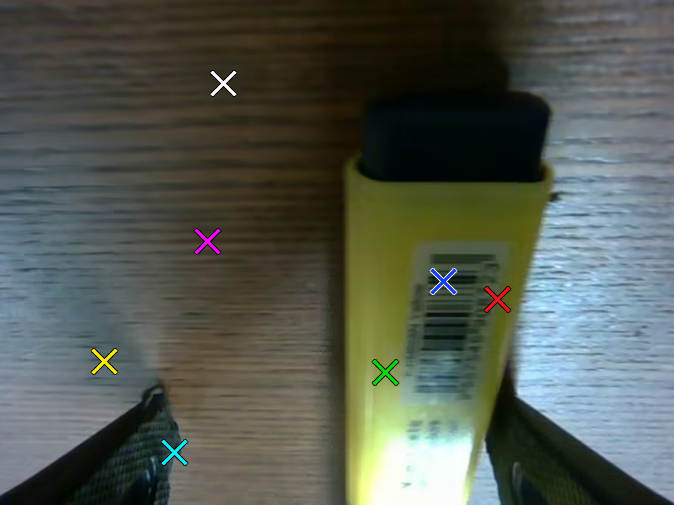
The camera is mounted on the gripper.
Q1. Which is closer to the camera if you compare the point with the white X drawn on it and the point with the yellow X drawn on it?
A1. the point with the white X drawn on it

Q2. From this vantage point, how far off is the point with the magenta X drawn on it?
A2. about 7.8 centimeters

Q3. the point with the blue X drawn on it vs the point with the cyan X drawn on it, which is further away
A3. the point with the cyan X drawn on it

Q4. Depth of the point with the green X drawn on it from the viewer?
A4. about 7.4 centimeters

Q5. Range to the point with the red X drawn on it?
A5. about 6.8 centimeters

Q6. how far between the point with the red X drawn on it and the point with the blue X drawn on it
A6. about 0.9 centimeters

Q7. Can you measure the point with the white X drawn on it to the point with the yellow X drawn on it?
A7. about 6.4 centimeters

